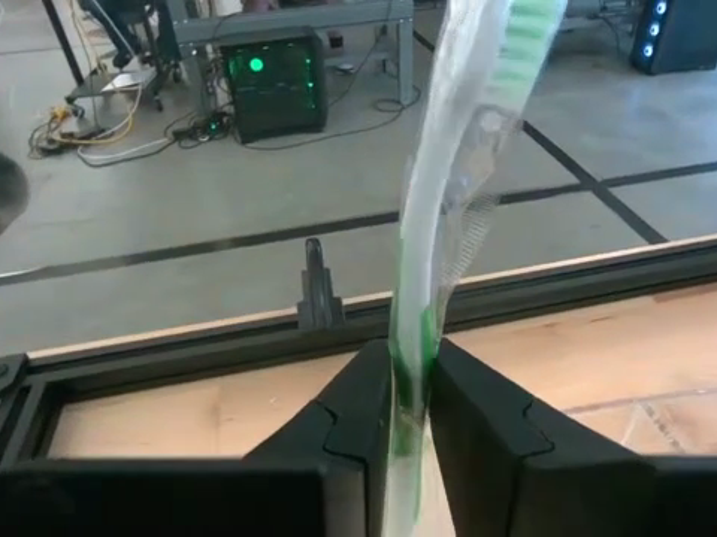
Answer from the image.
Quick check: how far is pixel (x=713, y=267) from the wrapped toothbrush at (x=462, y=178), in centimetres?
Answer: 29.4
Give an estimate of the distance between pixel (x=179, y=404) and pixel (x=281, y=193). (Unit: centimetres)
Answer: 203.3
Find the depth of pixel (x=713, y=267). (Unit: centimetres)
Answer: 29.7
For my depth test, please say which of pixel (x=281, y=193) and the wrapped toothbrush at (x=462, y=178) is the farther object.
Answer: pixel (x=281, y=193)
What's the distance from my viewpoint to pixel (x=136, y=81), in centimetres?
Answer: 322.7
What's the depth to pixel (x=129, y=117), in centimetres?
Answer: 303.3
